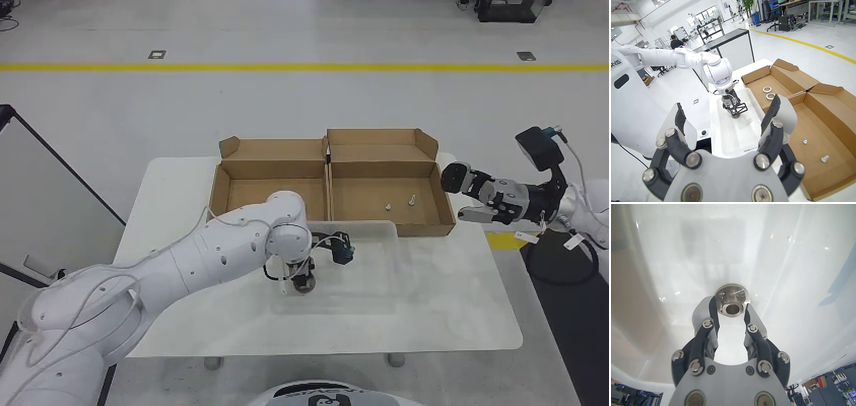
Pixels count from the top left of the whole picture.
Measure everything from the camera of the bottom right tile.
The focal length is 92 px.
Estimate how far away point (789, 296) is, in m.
0.149
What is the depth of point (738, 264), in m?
0.116
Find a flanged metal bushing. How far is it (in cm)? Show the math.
Location: (731, 308)
Opposite edges: (730, 284), (735, 316)
Apparent span = √((735 - 730)² + (316 - 284)²) = 32 px
Real span ≈ 4.8 cm
Distance from the camera = focal length · real span / apparent span = 92 · 4.8 / 32 = 13.8 cm
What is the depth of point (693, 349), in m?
0.070
